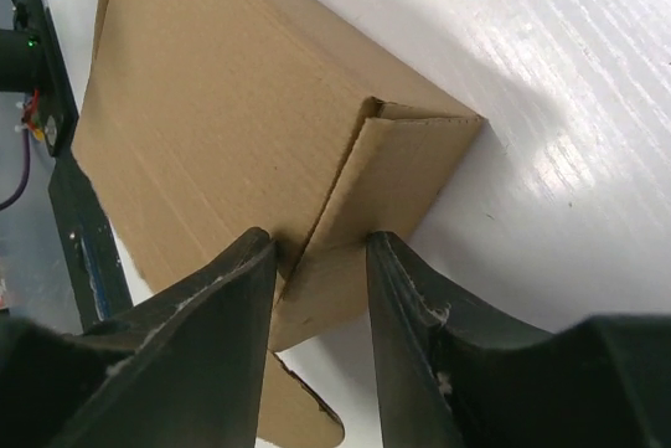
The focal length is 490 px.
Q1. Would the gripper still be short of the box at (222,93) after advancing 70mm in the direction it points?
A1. No.

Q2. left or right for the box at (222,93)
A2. left

